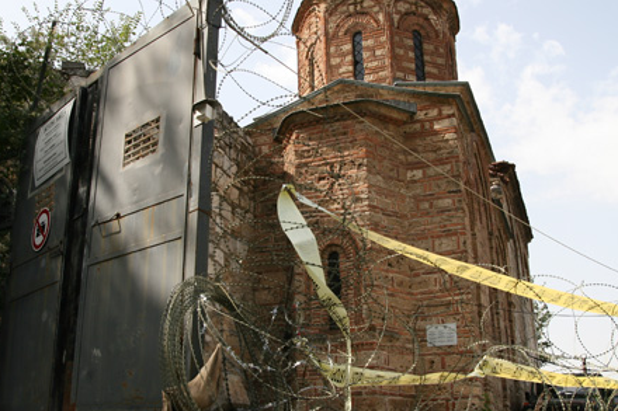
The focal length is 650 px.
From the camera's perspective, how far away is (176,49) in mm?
6544

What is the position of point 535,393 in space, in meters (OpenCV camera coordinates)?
(3.79, 3.15, 11.12)

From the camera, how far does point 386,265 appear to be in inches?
340

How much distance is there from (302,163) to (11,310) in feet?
13.8

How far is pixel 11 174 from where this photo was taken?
28.6ft

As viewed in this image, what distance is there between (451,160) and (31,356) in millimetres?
6073

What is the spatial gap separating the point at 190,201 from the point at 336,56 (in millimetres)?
7804

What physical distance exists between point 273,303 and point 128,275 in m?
3.22

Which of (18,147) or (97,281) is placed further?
(18,147)

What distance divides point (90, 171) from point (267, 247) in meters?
2.22

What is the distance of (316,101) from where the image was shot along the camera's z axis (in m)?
10.2

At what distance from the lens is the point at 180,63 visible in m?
6.42

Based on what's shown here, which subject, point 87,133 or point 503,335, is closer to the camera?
point 87,133

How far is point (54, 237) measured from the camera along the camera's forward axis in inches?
283

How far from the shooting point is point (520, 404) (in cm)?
1197

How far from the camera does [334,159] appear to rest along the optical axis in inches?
362

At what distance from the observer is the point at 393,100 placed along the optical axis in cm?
1006

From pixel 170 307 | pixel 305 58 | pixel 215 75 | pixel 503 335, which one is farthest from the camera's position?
pixel 305 58

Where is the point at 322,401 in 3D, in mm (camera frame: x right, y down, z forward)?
(162, 2412, 8026)

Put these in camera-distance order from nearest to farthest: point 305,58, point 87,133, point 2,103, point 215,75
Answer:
point 215,75, point 87,133, point 2,103, point 305,58

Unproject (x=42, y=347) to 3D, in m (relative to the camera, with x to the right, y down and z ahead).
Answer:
(-2.83, 1.51, 6.82)

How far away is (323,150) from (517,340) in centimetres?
593

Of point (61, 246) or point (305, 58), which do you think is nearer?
point (61, 246)
